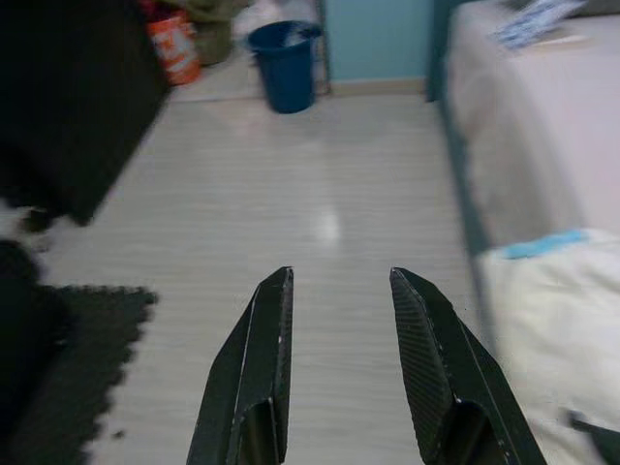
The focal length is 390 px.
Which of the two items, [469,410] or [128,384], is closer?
[469,410]

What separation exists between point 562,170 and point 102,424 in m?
0.969

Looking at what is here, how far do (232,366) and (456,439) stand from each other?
1.66 inches

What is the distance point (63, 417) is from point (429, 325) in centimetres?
103.5

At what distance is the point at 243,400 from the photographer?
6.7 cm

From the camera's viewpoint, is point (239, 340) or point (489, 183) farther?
point (489, 183)

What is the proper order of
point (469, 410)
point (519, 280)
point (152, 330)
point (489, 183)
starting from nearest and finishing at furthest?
point (469, 410), point (519, 280), point (489, 183), point (152, 330)

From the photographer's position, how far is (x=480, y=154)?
2.836 feet

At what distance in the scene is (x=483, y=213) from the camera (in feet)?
2.687

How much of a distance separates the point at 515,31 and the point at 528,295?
0.724 meters

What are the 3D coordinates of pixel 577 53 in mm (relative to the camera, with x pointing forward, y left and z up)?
(787, -530, 347)

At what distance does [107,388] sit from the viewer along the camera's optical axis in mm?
902

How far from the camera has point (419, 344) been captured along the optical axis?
0.085 m

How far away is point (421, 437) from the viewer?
0.083 meters

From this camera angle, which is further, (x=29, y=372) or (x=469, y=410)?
(x=29, y=372)

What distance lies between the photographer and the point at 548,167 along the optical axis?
1.876ft

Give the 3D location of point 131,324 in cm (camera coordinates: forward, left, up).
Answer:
(101.2, 44.4, -23.5)

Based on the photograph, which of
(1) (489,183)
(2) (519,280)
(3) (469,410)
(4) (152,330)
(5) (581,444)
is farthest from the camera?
(4) (152,330)

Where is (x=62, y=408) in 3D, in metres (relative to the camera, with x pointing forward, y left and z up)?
(0.882, 0.535, -0.388)

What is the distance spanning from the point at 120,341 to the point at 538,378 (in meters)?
0.913

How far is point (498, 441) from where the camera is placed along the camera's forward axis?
6.4 cm

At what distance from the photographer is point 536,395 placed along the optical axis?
0.373m

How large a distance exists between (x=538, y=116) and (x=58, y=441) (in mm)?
1094
